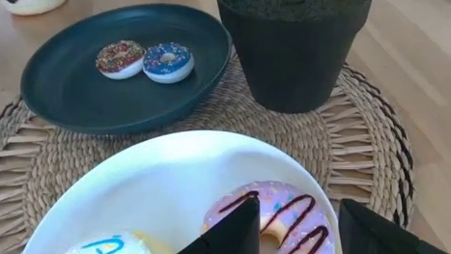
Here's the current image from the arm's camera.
fingertip-to-smooth round white plate at pixel (157, 181) distance: 6.5 inches
TCP-closest the plant pot at pixel (293, 50) or the donuts at pixel (273, 243): The donuts
remaining stroke from fingertips to the black plate at pixel (61, 84): 8.4 inches
left-right and up-down from the gripper's centerline to the black plate at pixel (61, 84): 8.4 inches left, then 0.9 inches up
